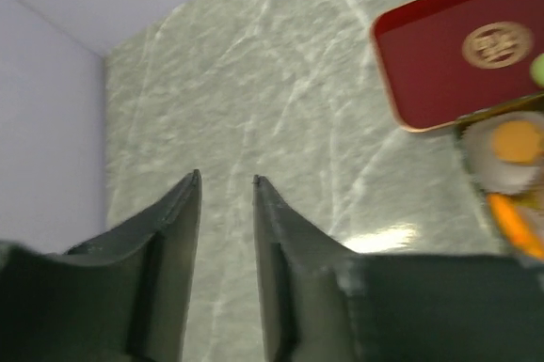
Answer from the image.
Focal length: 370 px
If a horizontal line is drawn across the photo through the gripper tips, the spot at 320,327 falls below it.
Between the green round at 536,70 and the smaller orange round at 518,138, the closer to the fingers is the smaller orange round.
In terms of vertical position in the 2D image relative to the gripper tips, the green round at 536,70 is further up.
